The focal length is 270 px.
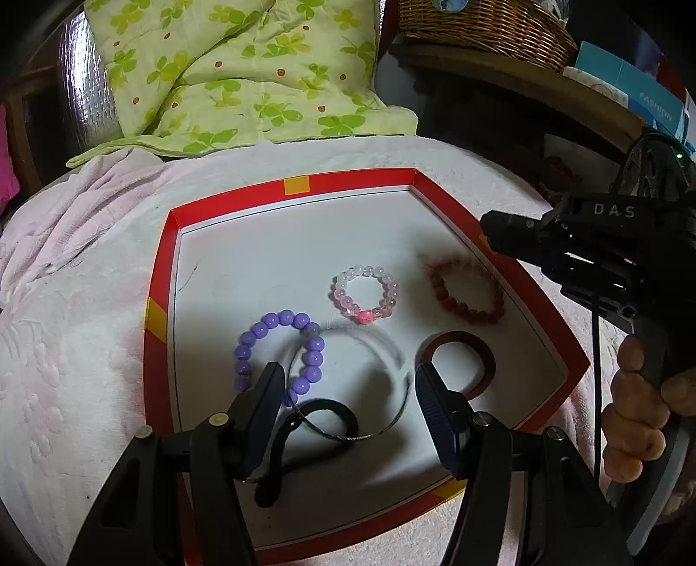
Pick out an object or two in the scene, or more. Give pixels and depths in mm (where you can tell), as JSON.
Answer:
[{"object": "red-rimmed tray", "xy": [159, 279], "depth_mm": 154}, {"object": "green clover-print quilt", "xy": [235, 70]}, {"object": "pale pink bedcover", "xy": [74, 348]}, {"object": "dark red bead bracelet", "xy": [466, 292]}, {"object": "thin metal bangle", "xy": [383, 348]}]

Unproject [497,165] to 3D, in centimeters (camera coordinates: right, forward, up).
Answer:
(31.0, 44.1, 27.6)

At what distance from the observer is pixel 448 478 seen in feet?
0.357

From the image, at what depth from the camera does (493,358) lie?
15.1 centimetres

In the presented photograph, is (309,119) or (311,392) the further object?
(309,119)

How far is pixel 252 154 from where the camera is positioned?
36.2 centimetres

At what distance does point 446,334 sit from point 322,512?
0.128 m

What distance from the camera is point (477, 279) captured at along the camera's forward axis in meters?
0.202

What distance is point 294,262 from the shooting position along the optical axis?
194 millimetres

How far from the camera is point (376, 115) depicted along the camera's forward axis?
456 mm

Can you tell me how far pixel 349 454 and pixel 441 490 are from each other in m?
0.049

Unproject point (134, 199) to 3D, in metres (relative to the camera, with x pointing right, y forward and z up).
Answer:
(-0.314, 0.279, 0.146)

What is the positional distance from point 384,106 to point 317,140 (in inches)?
12.45

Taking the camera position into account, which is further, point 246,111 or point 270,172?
point 246,111

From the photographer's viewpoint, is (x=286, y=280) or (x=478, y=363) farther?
(x=286, y=280)

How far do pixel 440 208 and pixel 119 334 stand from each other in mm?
315

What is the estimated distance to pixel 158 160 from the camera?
35.0cm

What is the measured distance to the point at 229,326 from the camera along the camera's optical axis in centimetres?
15.6
